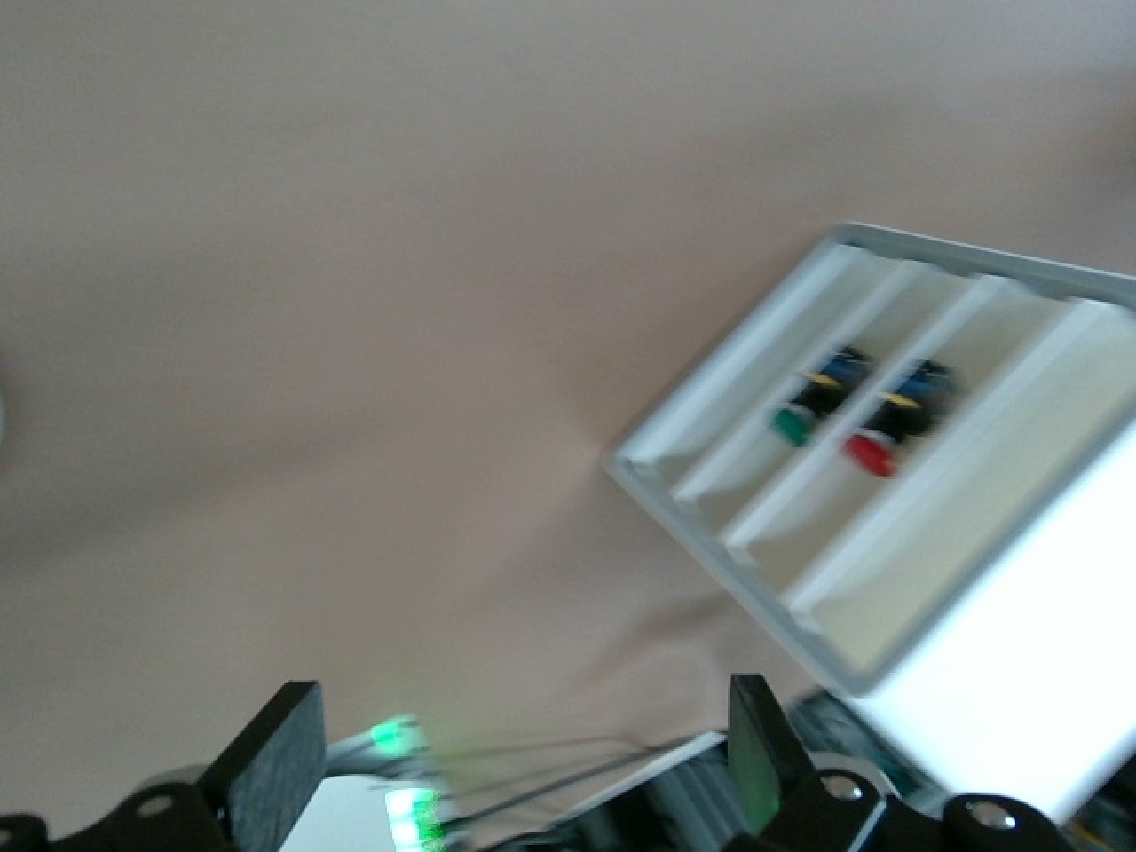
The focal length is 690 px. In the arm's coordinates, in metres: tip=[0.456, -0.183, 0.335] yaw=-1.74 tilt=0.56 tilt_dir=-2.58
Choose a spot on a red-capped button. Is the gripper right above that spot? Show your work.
Red-capped button: at (872, 453)
Going straight down, the gripper lands at: (351, 300)
Gap right in the image: about 0.290 m
Gap up in the image: about -0.092 m
Image right, in the arm's axes = (cos(yaw), sin(yaw)) = (cos(-1.74), sin(-1.74)) = (-0.168, -0.986)
Image up, in the arm's axes = (-sin(yaw), cos(yaw)) = (0.986, -0.168)
Move = gap right * image right + gap up * image up = 0.290 * (-0.168, -0.986) + (-0.092) * (0.986, -0.168) = (-0.139, -0.270) m
Goal = tip + move = (0.456, -0.183) + (-0.139, -0.270) = (0.317, -0.453) m
Distance to move = sqrt((-0.139)^2 + (-0.270)^2) = 0.304 m
Lined up (within 0.02 m)? 0.304 >= 0.02, so no
